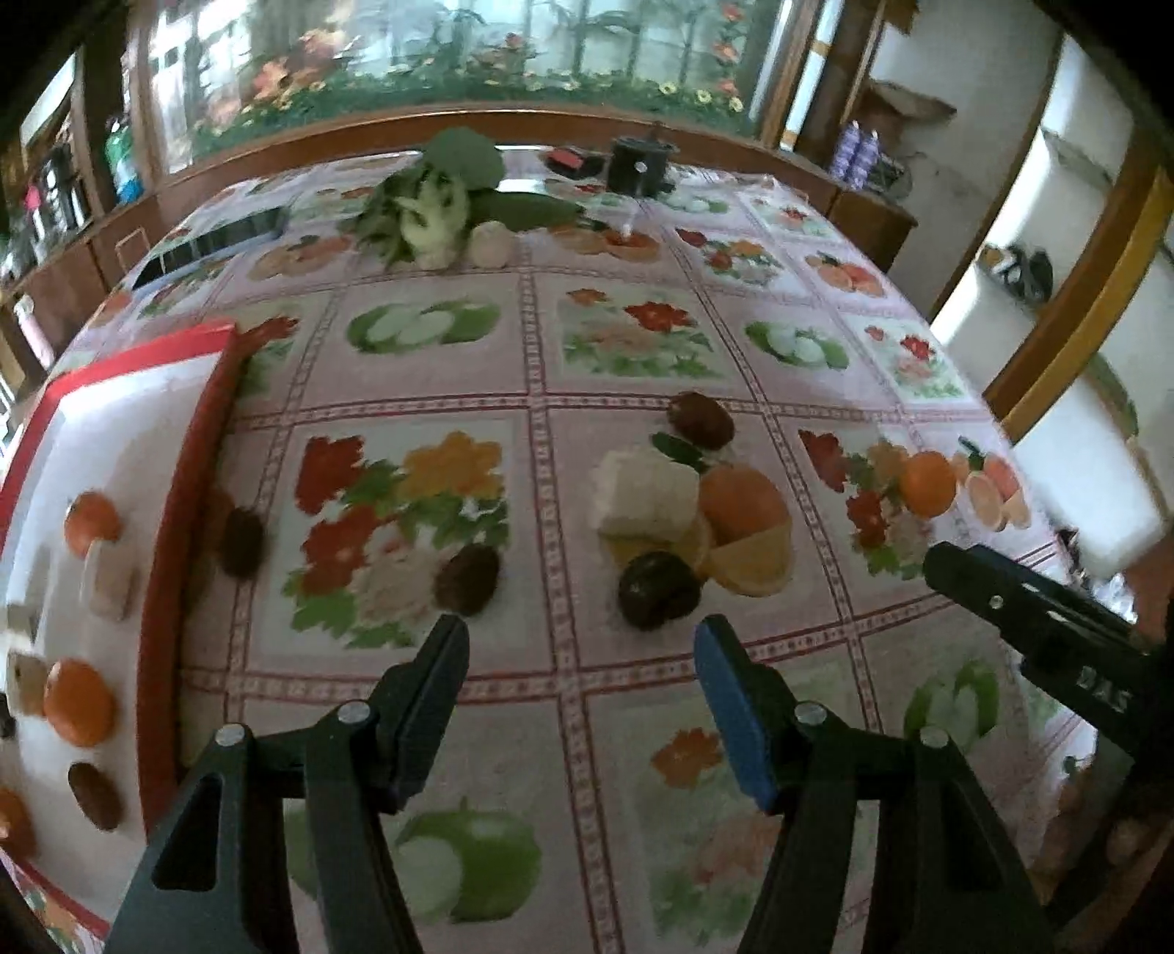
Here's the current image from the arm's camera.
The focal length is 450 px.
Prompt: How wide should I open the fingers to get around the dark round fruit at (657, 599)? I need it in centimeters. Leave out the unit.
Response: 2.8

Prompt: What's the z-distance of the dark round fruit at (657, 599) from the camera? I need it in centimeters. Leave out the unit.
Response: 14.3

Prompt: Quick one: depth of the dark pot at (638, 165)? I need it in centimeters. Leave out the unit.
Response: 34.8

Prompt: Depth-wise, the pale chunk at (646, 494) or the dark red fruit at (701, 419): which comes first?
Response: pale chunk

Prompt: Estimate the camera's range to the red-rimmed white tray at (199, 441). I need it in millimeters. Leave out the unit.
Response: 138

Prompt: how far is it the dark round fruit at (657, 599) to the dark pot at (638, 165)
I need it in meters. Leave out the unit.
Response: 0.420

